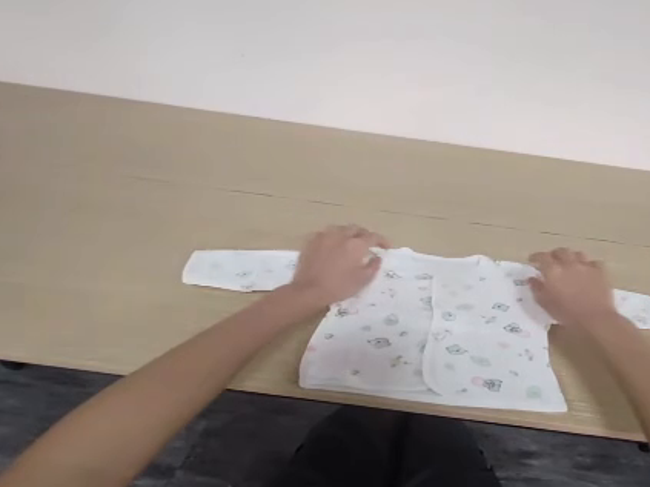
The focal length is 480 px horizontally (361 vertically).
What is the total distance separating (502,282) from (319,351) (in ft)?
0.819

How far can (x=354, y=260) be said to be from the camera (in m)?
0.454

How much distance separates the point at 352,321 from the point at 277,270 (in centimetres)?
12.9

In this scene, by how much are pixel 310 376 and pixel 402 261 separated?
0.233 meters

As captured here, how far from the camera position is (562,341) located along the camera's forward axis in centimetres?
45.1

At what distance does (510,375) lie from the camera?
40.8 centimetres

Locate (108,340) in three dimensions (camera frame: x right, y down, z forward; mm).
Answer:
(-197, 124, 493)

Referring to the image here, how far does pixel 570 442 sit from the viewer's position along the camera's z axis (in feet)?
3.411

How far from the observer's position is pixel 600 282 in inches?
16.25

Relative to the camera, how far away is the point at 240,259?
23.06 inches

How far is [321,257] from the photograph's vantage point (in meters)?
0.459

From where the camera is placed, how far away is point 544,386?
394 mm

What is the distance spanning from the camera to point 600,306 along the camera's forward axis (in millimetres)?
389

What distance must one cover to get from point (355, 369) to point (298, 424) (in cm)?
76.5

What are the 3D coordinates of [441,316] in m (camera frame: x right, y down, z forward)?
(0.123, 0.102, 0.486)

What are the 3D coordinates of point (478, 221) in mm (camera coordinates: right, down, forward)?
(227, -42, 687)
